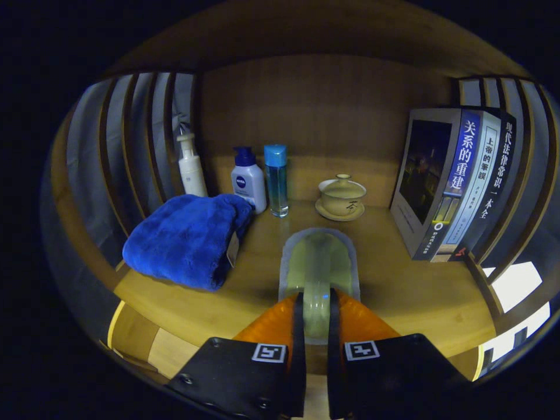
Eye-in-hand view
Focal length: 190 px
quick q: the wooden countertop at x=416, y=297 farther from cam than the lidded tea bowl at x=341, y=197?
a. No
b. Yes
a
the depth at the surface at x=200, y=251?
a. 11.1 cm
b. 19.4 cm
b
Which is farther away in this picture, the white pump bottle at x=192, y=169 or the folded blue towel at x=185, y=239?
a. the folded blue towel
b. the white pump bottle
b
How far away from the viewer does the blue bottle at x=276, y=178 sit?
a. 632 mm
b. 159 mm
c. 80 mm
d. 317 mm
d
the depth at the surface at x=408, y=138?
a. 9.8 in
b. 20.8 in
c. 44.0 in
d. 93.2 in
a
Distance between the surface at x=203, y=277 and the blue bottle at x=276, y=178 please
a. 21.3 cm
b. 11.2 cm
a
